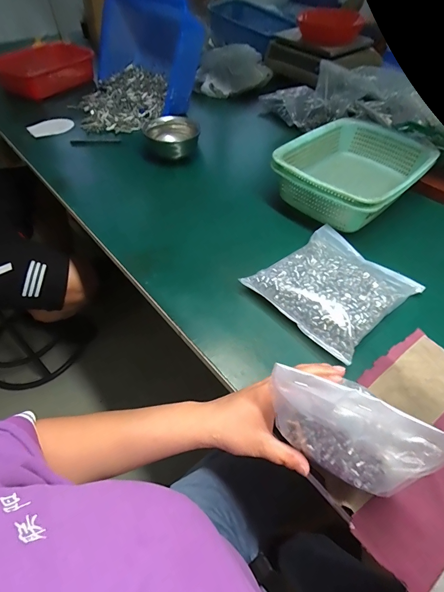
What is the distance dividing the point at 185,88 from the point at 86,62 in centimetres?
38.7

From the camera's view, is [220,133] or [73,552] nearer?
[73,552]

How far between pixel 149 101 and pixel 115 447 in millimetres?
825

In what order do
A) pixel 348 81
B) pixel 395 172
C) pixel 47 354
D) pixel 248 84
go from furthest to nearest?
pixel 47 354, pixel 248 84, pixel 348 81, pixel 395 172

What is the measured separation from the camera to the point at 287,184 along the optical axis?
0.57 metres

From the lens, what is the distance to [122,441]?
1.096 ft

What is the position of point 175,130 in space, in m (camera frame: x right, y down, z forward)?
(-0.107, -0.378, 0.742)

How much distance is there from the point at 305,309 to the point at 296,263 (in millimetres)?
81

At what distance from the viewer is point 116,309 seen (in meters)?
1.17

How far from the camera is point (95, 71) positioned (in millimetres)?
828

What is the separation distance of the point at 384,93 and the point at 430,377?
0.75m

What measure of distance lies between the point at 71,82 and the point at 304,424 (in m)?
1.18

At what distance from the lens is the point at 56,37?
105.2cm

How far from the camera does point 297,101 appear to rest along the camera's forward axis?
831mm

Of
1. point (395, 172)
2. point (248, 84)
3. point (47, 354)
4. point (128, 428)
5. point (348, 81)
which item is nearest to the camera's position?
point (128, 428)

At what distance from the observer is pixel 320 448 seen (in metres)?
0.31

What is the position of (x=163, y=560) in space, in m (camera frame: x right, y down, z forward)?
(-0.039, 0.174, 0.214)

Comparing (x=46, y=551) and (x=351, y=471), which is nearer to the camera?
(x=46, y=551)

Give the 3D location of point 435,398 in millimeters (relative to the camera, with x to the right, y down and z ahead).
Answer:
(258, 125, 392)

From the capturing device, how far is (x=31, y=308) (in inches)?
32.57

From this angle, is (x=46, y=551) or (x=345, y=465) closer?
(x=46, y=551)

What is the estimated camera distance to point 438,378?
1.346 ft

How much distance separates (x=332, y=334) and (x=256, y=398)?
156mm
